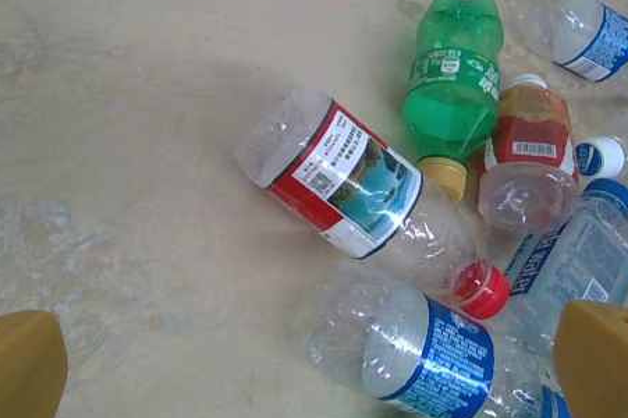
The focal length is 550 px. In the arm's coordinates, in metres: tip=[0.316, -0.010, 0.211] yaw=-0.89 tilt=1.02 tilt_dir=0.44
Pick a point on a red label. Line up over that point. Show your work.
Red label: at (347, 183)
Where the gripper would land: (145, 397)
Error right in the image ≈ 0.077 m
Error up in the image ≈ 0.096 m
Image right, in the arm's axes = (cos(yaw), sin(yaw)) = (cos(-0.89), sin(-0.89)) = (0.629, -0.777)
Image up, in the arm's axes = (-sin(yaw), cos(yaw)) = (0.777, 0.629)
Move = error right * image right + error up * image up = 0.077 * (0.629, -0.777) + 0.096 * (0.777, 0.629) = (0.123, 0.001) m
Goal = tip + move = (0.316, -0.010) + (0.123, 0.001) = (0.439, -0.009) m
Length of the move = sqrt(0.123^2 + 0.001^2) = 0.123 m
Lined up before the move (within 0.02 m)? 0.123 >= 0.02, so no
